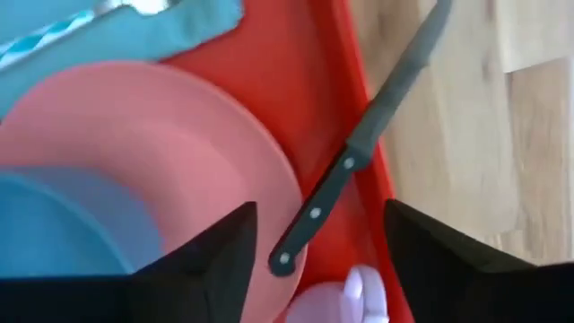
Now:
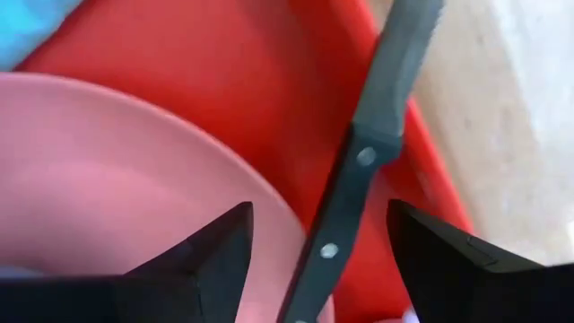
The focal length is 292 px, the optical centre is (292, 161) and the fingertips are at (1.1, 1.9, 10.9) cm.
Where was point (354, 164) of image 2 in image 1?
[341, 165]
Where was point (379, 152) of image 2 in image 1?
[356, 162]
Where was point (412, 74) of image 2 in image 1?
[383, 126]
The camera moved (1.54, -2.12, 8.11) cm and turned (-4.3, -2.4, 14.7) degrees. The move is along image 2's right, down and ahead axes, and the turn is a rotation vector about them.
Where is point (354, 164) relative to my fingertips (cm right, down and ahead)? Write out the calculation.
Match in image 1: (341, 165)
Lens distortion: small
Without the rotation = (341, 165) rotated by (4.3, 2.4, -14.7) degrees = (350, 129)
Shift in y = 129 - 164 = -35 px
Pixels from centre = 129 - 161 = -32 px
Depth = (focal length * move down - pixels from centre * move ahead) / shift = (292 * (-2.12) - (-32) * 8.11) / (-35) = (-619.04 - (-259.52)) / (-35) = -359.52 / (-35) = 10.3 cm
Right of the camera = (x - centre x) * depth / focal length = (354 - 292) * 10.3 / 292 = 2.2 cm
Down from the camera = (y - centre y) * depth / focal length = (164 - 161) * 10.3 / 292 = 0.1 cm
From the fingertips = (right, down, depth) - fingertips = (2.2, 0.1, 10.3) - (1.1, 1.9, 10.9) = (1.1, -1.8, -0.6) cm
Between the fingers? no
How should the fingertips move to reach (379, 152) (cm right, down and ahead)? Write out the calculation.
Match in image 1: (356, 162)
Lens distortion: small
Without the rotation = (356, 162) rotated by (4.3, 2.4, -14.7) degrees = (364, 122)
Shift in y = 122 - 152 = -30 px
Pixels from centre = 122 - 161 = -39 px
Depth = (focal length * move down - pixels from centre * move ahead) / shift = (292 * (-2.12) - (-39) * 8.11) / (-30) = (-619.04 - (-316.29)) / (-30) = -302.75 / (-30) = 10.1 cm
Right of the camera = (x - centre x) * depth / focal length = (379 - 292) * 10.1 / 292 = 3.0 cm
Down from the camera = (y - centre y) * depth / focal length = (152 - 161) * 10.1 / 292 = -0.3 cm
From the fingertips = (right, down, depth) - fingertips = (3.0, -0.3, 10.1) - (1.1, 1.9, 10.9) = (1.9, -2.2, -0.8) cm
Between the fingers? no
